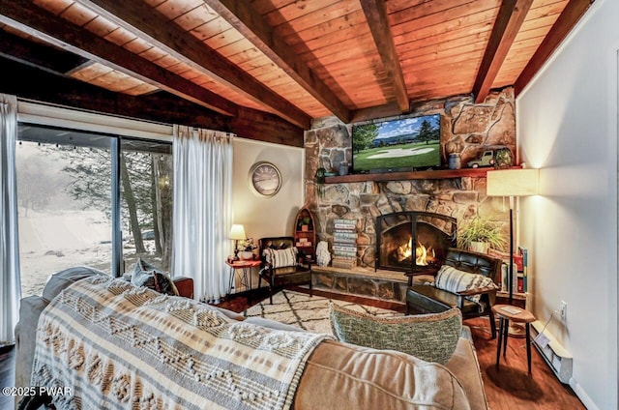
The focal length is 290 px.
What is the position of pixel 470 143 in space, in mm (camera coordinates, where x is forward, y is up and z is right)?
(3863, 819, 2146)

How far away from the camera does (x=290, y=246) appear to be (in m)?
4.53

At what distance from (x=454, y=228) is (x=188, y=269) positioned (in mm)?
3573

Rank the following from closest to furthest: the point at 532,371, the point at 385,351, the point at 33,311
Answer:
the point at 385,351 < the point at 33,311 < the point at 532,371

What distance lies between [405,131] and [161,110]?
3288mm

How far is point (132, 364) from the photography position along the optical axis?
1074mm

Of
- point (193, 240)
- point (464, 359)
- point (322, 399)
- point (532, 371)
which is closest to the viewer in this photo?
point (322, 399)

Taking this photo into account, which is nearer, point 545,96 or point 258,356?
point 258,356

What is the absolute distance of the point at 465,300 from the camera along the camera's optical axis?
9.04 ft

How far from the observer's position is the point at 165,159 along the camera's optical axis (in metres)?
3.78

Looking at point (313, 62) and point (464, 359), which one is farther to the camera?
point (313, 62)

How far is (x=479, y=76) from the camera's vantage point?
328 cm

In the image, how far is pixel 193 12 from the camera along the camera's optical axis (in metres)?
2.07

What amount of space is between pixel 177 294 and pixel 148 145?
7.78 feet

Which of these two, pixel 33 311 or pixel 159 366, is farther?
pixel 33 311

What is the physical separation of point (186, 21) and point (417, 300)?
126 inches

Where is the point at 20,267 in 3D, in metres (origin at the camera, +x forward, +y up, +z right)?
(2.78, -0.60, -2.77)

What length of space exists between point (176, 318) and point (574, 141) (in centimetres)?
288

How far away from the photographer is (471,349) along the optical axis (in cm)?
127

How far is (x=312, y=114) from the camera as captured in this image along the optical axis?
4.78 meters

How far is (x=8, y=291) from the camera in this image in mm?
2604

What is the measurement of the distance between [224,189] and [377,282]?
254 cm

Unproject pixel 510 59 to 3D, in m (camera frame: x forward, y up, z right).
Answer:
(2.99, 1.50, 2.07)
